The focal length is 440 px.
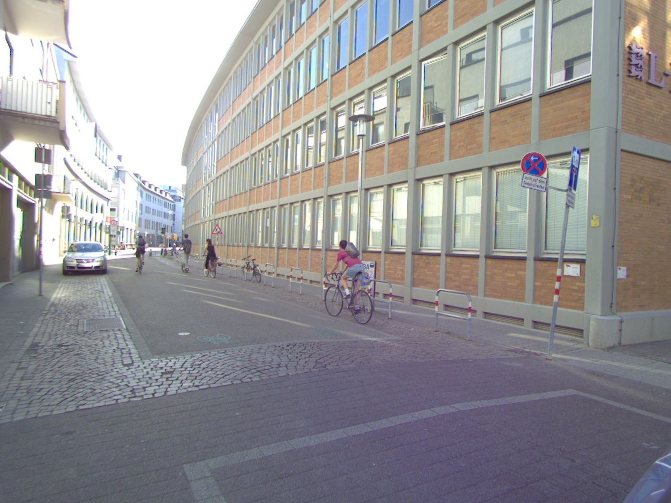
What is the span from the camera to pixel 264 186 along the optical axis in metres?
23.6

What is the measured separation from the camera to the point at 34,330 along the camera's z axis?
7428 mm

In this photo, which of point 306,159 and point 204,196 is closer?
point 306,159

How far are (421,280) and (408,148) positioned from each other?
3671 mm

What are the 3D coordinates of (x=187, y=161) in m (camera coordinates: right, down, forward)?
(-20.58, -12.00, 60.42)

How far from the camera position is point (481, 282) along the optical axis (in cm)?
1043

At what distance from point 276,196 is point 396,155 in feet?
32.1

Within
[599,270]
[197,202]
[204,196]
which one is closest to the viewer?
[599,270]

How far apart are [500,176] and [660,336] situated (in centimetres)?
422

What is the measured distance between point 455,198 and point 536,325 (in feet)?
11.9

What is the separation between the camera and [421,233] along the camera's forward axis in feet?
40.6

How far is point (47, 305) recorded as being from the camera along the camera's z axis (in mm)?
9760

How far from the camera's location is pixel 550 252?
9.09 metres

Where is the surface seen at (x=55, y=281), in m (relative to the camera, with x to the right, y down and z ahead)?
(-9.75, 1.02, 15.00)

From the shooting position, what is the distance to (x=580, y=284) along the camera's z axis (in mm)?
8488

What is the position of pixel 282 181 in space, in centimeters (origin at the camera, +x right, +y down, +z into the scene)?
(-254, -326, 2110)

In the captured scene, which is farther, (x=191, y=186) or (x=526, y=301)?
(x=191, y=186)

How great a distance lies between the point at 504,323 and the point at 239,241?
822 inches

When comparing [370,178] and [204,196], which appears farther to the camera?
[204,196]

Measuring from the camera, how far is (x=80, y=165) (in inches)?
1871

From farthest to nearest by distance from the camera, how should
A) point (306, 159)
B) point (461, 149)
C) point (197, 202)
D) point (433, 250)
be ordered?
point (197, 202) → point (306, 159) → point (433, 250) → point (461, 149)

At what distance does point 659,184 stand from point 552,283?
278cm

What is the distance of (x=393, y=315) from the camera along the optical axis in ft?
34.2
